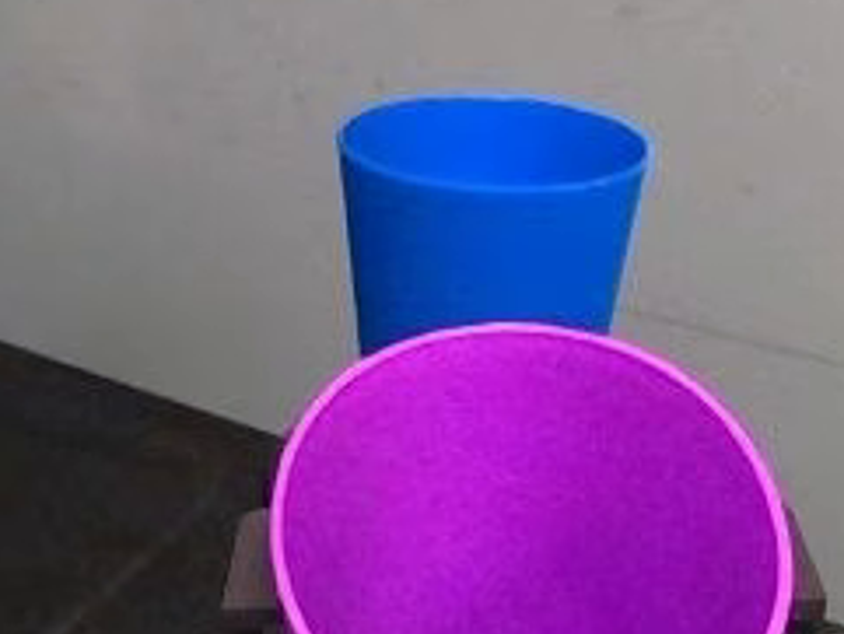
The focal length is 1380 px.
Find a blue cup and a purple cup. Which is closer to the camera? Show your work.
Blue cup: at (488, 225), depth ≈ 25.8 cm
Purple cup: at (527, 600), depth ≈ 17.3 cm
Depths: 17.3 < 25.8
Closer to the camera: purple cup
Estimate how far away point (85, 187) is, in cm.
91.8
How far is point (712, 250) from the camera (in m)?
0.70
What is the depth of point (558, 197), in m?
0.26
